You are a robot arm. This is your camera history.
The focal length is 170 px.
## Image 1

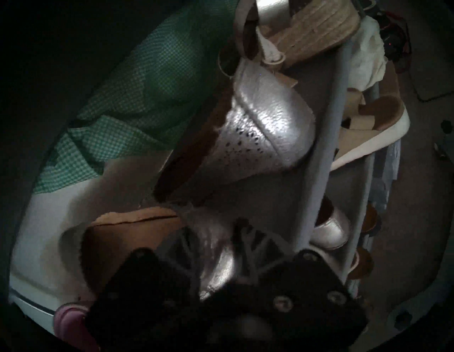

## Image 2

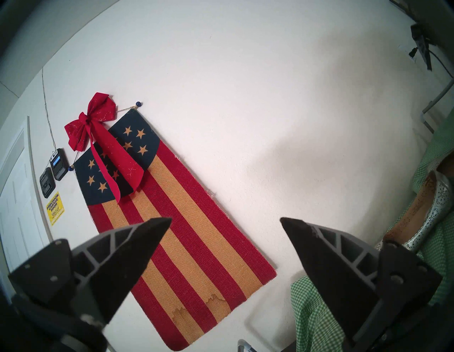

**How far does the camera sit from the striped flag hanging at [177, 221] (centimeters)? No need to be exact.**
approximately 47 cm

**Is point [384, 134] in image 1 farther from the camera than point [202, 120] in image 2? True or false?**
false

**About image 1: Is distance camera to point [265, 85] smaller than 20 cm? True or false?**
true

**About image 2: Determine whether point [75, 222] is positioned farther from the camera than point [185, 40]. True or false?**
false

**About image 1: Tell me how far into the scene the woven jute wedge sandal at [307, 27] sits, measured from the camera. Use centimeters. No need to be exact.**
approximately 14 cm

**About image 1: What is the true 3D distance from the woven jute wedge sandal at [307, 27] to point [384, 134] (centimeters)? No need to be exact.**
approximately 18 cm

